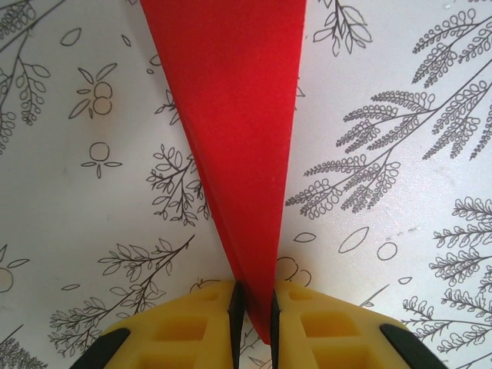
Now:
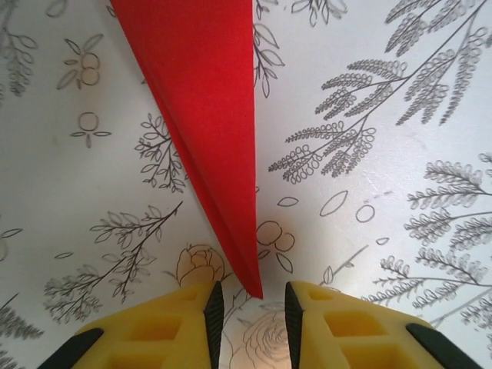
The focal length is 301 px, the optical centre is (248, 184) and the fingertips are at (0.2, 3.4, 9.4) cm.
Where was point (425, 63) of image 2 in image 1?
[455, 95]
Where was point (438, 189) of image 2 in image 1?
[467, 227]
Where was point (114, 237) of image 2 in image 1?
[122, 270]
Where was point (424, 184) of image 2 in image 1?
[452, 222]
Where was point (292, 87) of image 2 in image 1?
[312, 118]
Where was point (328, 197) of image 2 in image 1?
[348, 234]
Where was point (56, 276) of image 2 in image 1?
[62, 308]
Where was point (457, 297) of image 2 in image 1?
[486, 341]
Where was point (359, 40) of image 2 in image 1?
[384, 70]
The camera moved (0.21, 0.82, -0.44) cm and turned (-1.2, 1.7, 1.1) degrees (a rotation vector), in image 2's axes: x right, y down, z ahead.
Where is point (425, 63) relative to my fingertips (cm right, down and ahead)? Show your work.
Same point in image 1: (455, 95)
Lens distortion: small
Corrected for the turn = (455, 95) rotated by (1.2, -1.7, -1.1) degrees = (442, 86)
Shift in y = 86 - 63 = 23 px
Pixels from centre = 86 - 184 = -98 px
Depth = (focal length * move down - pixels from centre * move ahead) / shift = (301 * 0.82 - (-98) * (-0.44)) / 23 = (246.82 - 43.12) / 23 = 203.7 / 23 = 8.9 cm
Right of the camera = (x - centre x) * depth / focal length = (425 - 248) * 8.9 / 301 = 5.2 cm
Down from the camera = (y - centre y) * depth / focal length = (63 - 184) * 8.9 / 301 = -3.6 cm
Offset = (right, down, depth) - fingertips = (5.2, -3.6, 8.9) - (0.2, 3.4, 9.4) = (5.0, -7.0, -0.5) cm
Is that point where the fingertips would close? no
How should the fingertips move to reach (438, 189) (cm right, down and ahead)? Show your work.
Same point in image 1: (467, 227)
Lens distortion: small
Corrected for the turn = (467, 227) rotated by (1.2, -1.7, -1.1) degrees = (454, 216)
Shift in y = 216 - 189 = 27 px
Pixels from centre = 216 - 184 = 32 px
Depth = (focal length * move down - pixels from centre * move ahead) / shift = (301 * 0.82 - 32 * (-0.44)) / 27 = (246.82 - (-14.08)) / 27 = 260.9 / 27 = 9.7 cm
Right of the camera = (x - centre x) * depth / focal length = (438 - 248) * 9.7 / 301 = 6.1 cm
Down from the camera = (y - centre y) * depth / focal length = (189 - 184) * 9.7 / 301 = 0.2 cm
Offset = (right, down, depth) - fingertips = (6.1, 0.2, 9.7) - (0.2, 3.4, 9.4) = (5.9, -3.2, 0.3) cm
Is that point where the fingertips would close? no
